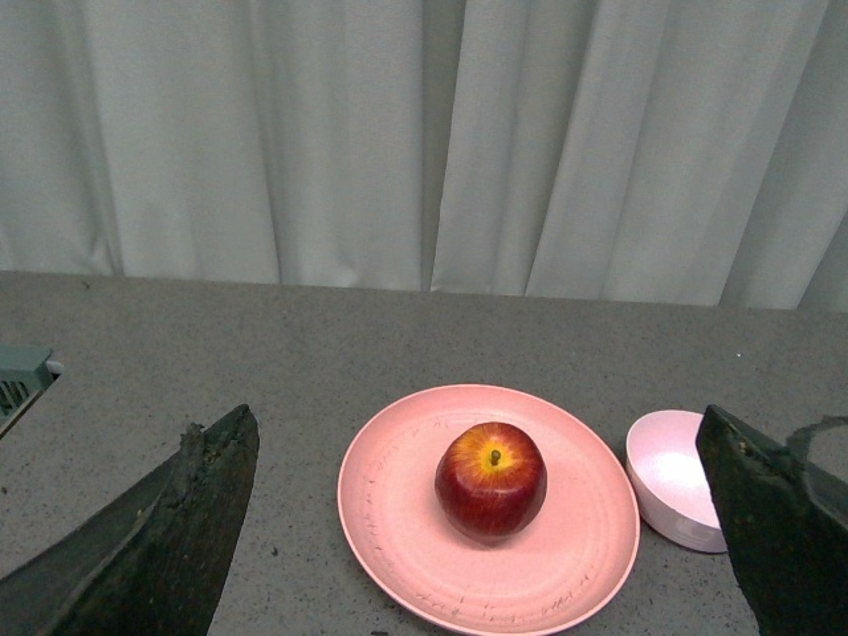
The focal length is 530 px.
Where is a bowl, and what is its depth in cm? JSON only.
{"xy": [684, 522], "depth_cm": 38.4}
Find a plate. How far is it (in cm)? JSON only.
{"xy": [537, 583], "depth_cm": 36.7}
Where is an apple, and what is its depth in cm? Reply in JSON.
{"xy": [490, 473], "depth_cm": 35.8}
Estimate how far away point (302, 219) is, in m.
0.66
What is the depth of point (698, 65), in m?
0.55
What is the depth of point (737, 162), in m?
0.60
